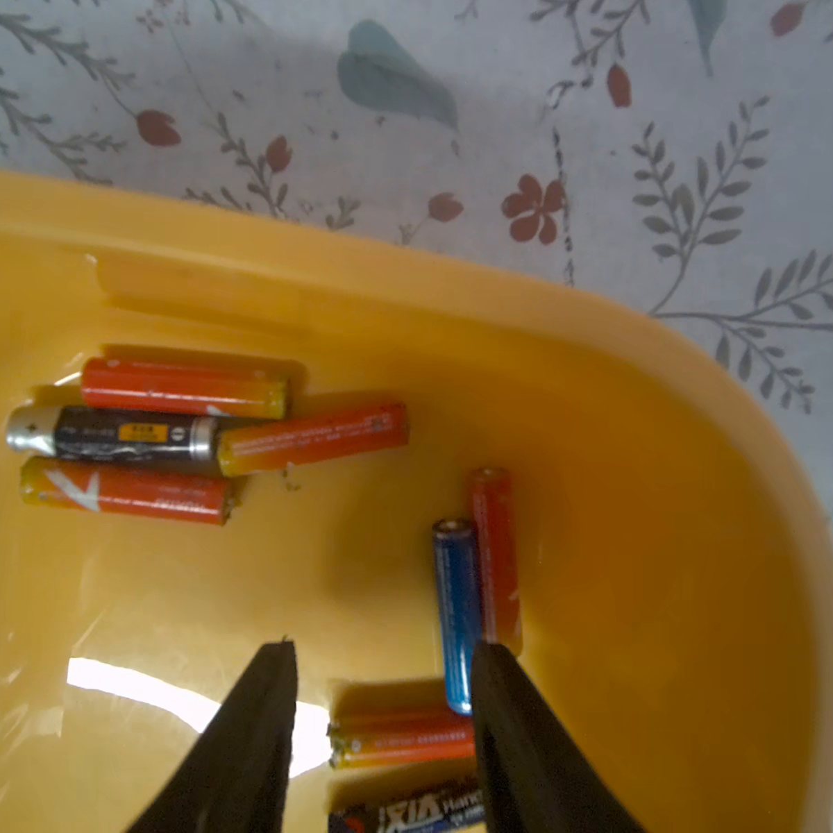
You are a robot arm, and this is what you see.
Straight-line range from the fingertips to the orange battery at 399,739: three centimetres.
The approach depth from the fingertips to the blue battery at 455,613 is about two centimetres.
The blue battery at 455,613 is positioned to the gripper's right.
